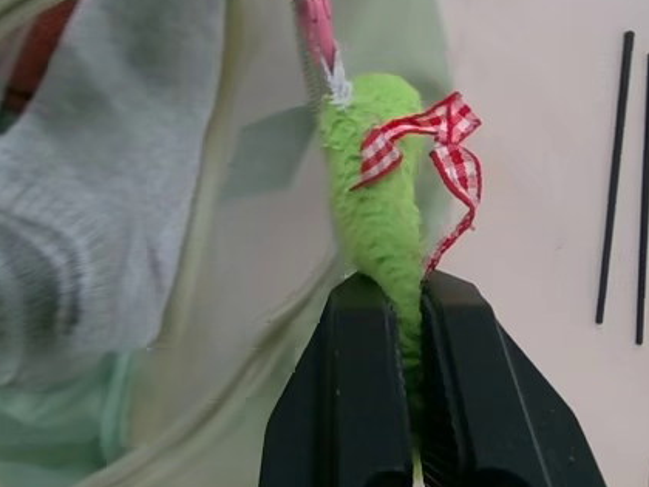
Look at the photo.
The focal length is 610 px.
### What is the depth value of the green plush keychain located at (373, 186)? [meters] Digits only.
0.090

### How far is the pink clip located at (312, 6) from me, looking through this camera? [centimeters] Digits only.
10.5

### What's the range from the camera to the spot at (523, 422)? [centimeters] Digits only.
6.4

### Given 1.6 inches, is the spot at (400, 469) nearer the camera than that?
no

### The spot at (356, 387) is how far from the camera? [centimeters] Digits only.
6.7

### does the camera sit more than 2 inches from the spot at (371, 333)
yes

